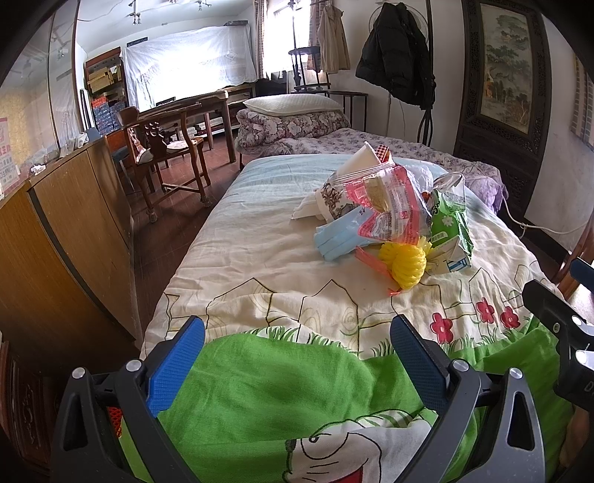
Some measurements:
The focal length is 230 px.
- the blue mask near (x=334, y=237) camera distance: 8 inches
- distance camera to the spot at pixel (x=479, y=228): 10 inches
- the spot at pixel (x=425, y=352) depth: 3 inches
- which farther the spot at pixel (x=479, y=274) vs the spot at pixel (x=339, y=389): the spot at pixel (x=479, y=274)
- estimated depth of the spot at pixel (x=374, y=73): 35 inches
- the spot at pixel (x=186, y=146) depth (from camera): 46 inches
